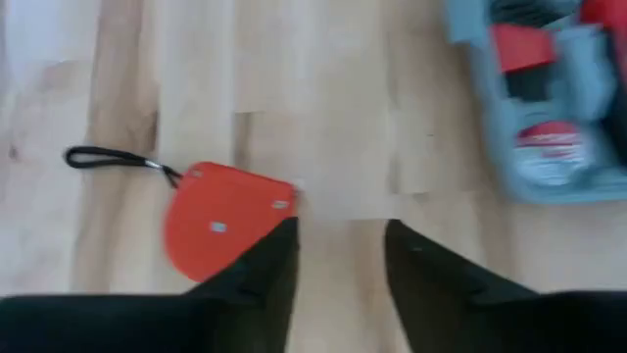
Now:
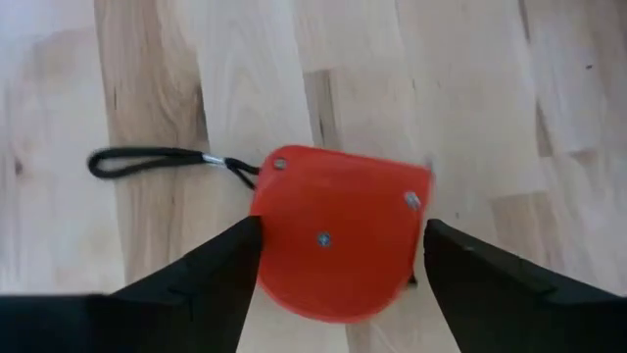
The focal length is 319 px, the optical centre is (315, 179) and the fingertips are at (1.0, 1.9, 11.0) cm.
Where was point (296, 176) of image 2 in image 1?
[206, 182]
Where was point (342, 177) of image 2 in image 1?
[238, 187]
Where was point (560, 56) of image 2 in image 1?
[413, 125]
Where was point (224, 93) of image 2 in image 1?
[175, 119]
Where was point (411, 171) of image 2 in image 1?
[283, 186]
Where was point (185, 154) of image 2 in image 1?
[133, 158]
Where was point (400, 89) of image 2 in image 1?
[297, 132]
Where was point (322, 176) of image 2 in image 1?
[224, 185]
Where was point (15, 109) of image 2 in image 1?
[21, 110]
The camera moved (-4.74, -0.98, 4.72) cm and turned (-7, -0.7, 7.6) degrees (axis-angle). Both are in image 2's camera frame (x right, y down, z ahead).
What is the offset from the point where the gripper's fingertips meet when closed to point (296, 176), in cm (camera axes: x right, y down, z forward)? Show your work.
In image 1: (206, 182)
Lens distortion: small
Without the rotation = (206, 182) rotated by (7, 0.7, -7.6) degrees = (209, 157)
Parallax in x = 209 - 296 = -87 px
Pixels from centre = 209 - 315 = -106 px
Depth = (focal length * move right - pixels from centre * move ahead) / parallax = (319 * (-4.74) - (-106) * 4.72) / (-87) = (-1512.06 - (-500.32)) / (-87) = -1011.74 / (-87) = 11.6 cm
Right of the camera = (x - centre x) * depth / focal length = (296 - 315) * 11.6 / 319 = -0.7 cm
Down from the camera = (y - centre y) * depth / focal length = (176 - 179) * 11.6 / 319 = -0.1 cm
From the fingertips = (right, down, depth) - fingertips = (-0.7, -0.1, 11.6) - (1.0, 1.9, 11.0) = (-1.7, -2.0, 0.6) cm
Between the fingers? maybe
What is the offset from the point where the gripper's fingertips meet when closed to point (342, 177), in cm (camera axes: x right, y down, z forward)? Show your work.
In image 1: (238, 187)
Lens distortion: small
Without the rotation = (238, 187) rotated by (7, 0.7, -7.6) degrees = (241, 158)
Parallax in x = 241 - 342 = -101 px
Pixels from centre = 241 - 315 = -74 px
Depth = (focal length * move right - pixels from centre * move ahead) / parallax = (319 * (-4.74) - (-74) * 4.72) / (-101) = (-1512.06 - (-349.28)) / (-101) = -1162.78 / (-101) = 11.5 cm
Right of the camera = (x - centre x) * depth / focal length = (342 - 315) * 11.5 / 319 = 1.0 cm
Down from the camera = (y - centre y) * depth / focal length = (177 - 179) * 11.5 / 319 = -0.1 cm
From the fingertips = (right, down, depth) - fingertips = (1.0, -0.1, 11.5) - (1.0, 1.9, 11.0) = (0.0, -2.0, 0.5) cm
Between the fingers? maybe
